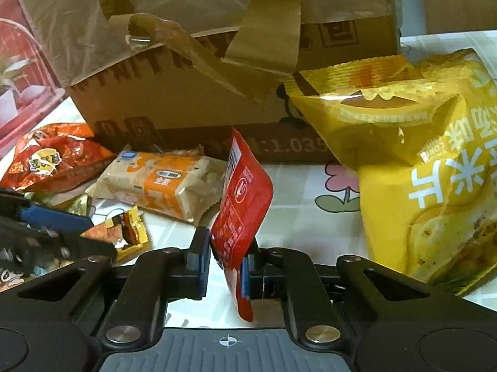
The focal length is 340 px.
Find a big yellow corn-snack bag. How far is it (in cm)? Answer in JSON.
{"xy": [449, 202], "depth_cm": 10.7}
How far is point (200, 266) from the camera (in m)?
0.10
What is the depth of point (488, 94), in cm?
10.9
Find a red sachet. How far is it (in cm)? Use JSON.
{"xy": [248, 186], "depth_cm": 11.1}
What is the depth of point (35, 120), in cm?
94.1
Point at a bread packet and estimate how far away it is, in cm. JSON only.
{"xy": [180, 186], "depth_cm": 22.5}
